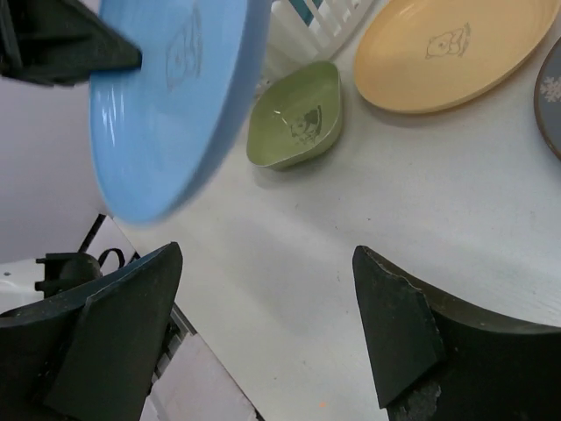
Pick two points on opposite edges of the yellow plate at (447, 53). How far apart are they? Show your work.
True span ≈ 18.1 cm
Edges: (355, 56), (527, 56)
Span in the image = 527 − 355 = 172 px
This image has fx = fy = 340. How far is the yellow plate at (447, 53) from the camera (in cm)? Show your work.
Depth = focal length × true span / span in the image = 340 × 18.1 / 172 = 35.8 cm
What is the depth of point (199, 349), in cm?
42.6
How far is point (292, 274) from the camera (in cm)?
38.2
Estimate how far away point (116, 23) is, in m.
0.26
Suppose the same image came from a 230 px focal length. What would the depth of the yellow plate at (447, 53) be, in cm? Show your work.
Depth = focal length × true span / span in the image = 230 × 18.1 / 172 = 24.2 cm
